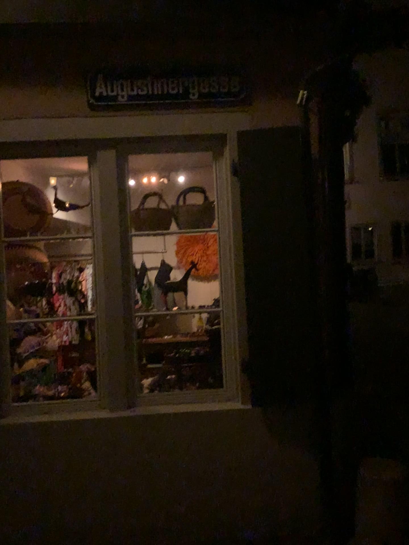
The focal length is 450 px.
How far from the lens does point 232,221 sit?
2586 mm

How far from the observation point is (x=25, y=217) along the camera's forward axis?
3.33 metres

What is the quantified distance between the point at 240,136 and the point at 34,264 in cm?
155

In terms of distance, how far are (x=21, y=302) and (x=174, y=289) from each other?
929mm

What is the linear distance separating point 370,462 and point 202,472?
0.91m

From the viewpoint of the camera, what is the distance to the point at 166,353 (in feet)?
8.88

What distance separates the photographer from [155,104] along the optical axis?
101 inches

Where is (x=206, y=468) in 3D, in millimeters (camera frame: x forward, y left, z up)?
(2520, -17, -1119)

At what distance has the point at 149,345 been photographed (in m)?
2.65

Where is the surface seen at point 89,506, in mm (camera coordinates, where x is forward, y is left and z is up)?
(2486, 624, -1314)

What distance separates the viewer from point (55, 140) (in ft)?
8.39

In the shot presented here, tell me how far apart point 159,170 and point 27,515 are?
288 cm

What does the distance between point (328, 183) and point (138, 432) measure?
5.81ft

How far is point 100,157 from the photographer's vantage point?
2.57 meters

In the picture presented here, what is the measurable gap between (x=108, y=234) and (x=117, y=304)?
0.40m

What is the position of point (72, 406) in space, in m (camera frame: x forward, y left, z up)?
(2.57, 0.74, -0.79)

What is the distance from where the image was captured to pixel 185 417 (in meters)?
2.56

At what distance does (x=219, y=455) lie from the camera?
2527 mm
